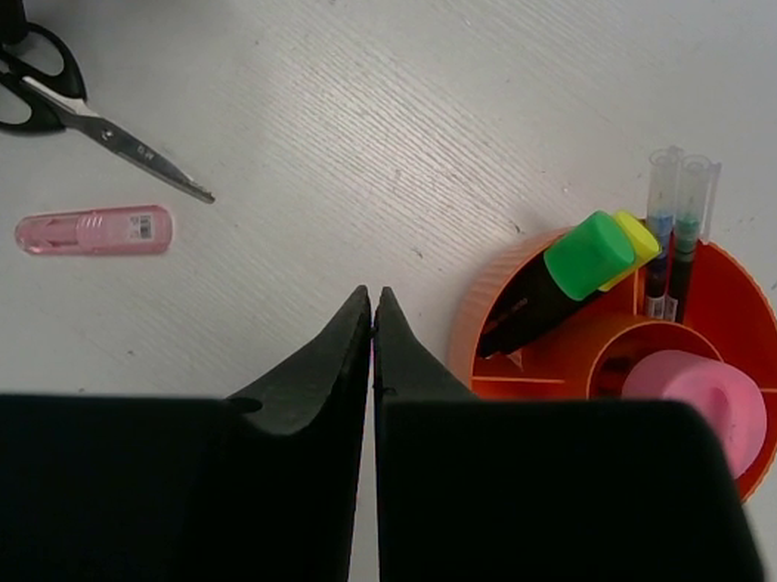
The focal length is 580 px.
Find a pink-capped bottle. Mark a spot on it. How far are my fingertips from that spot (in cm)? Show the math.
Where the fingertips would meet: at (373, 300), depth ≈ 14.9 cm
Pink-capped bottle: at (110, 231), depth ≈ 32.5 cm
Forward = object depth − fingertip depth = 32.5 − 14.9 = 17.6 cm
Right of the fingertips ≈ -15.6 cm
Down from the fingertips ≈ -1.9 cm
Total distance = √(forward² + right² + down²) = √(17.6² + (-15.6)² + (-1.9)²) = 23.6 cm
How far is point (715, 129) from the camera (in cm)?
36.3
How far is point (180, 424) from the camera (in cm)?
3.3
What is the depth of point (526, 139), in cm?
35.5
